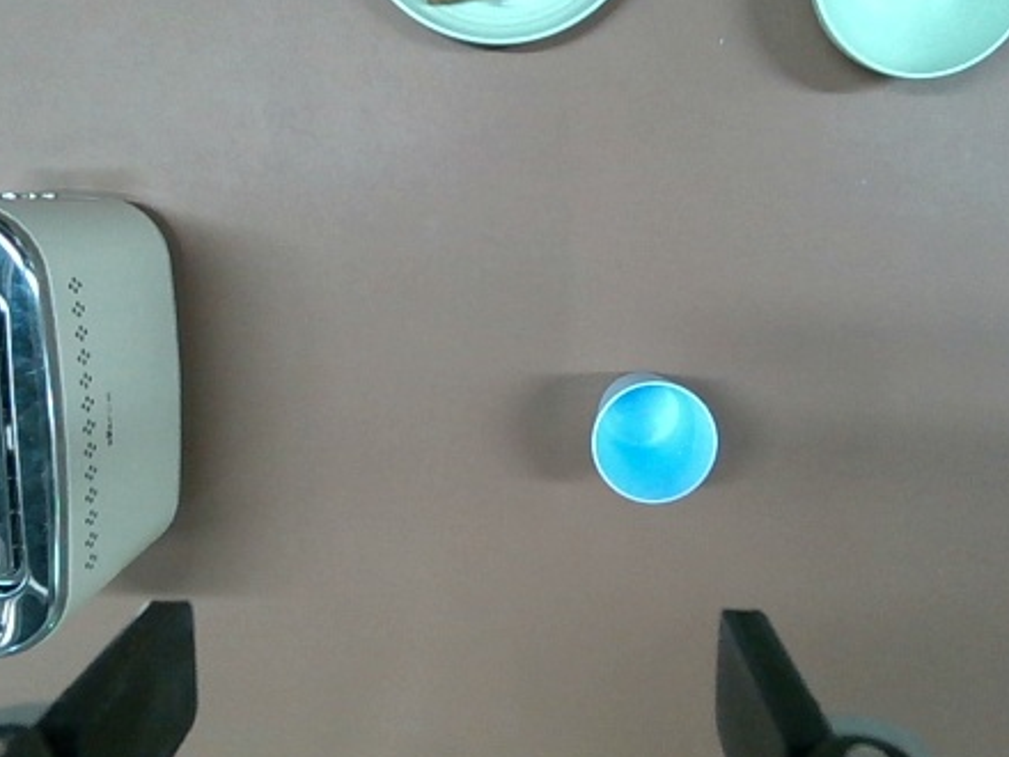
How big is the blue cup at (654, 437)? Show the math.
Real size: about 8.0 cm
Edge pixels: (628, 496), (678, 385)
Size in pixels = sqrt((678 - 628)^2 + (496 - 385)^2) = 122 px
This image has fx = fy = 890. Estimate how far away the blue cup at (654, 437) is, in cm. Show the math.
Depth = focal length * real size / size in pixels = 890 * 8.0 / 122 = 58.4 cm
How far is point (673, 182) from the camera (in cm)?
60.6
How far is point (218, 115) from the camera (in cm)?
60.8
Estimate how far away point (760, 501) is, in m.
0.635
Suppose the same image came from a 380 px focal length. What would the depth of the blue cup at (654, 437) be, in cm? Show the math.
Depth = focal length * real size / size in pixels = 380 * 8.0 / 122 = 24.9 cm
